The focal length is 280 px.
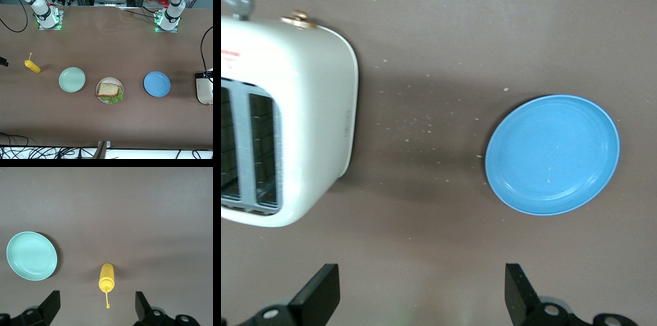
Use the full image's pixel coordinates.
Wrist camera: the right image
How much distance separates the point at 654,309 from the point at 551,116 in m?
0.486

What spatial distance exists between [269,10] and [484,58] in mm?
300

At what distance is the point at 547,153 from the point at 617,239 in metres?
0.231

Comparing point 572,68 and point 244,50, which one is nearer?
point 244,50

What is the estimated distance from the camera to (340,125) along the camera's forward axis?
1.228 feet

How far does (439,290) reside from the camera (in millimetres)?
578

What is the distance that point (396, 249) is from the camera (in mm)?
539

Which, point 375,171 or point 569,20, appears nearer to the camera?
point 569,20

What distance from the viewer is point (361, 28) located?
38.4cm

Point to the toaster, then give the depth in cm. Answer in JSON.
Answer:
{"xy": [287, 117], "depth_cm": 27.1}

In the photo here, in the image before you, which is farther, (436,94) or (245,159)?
(436,94)

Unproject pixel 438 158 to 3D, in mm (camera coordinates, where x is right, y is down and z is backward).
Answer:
(-1, -7, -458)

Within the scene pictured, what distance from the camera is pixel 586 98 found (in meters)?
0.407

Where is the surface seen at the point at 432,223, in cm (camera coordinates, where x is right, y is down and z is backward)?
(-1.2, 11.0, -51.0)

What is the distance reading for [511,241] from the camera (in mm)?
518

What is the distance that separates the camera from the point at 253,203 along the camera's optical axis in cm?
31.9

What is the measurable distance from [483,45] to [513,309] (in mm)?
343

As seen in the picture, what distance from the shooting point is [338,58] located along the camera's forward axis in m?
0.339
